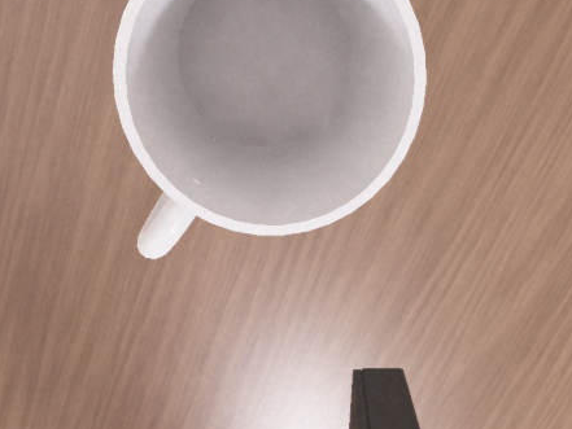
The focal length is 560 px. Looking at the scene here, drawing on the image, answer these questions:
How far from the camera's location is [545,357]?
1.016ft

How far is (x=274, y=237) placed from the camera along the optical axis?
0.277 meters

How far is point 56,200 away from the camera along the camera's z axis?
0.265 metres

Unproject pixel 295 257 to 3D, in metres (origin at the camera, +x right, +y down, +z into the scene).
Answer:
(0.005, 0.022, 0.281)

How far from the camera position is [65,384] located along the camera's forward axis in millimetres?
298

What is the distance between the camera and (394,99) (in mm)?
167

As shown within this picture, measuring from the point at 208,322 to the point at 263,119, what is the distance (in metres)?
0.109

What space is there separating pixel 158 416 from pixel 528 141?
9.53 inches

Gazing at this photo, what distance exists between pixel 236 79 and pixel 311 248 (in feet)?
0.292

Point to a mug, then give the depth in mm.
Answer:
(266, 83), 249 mm

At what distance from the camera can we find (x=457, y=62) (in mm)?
255

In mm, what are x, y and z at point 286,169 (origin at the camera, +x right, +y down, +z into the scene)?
(0, -17, 216)

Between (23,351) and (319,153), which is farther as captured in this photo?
(23,351)

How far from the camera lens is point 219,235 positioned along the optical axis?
0.903 feet

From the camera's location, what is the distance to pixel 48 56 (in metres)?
0.245

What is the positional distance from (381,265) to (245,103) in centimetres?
10.6
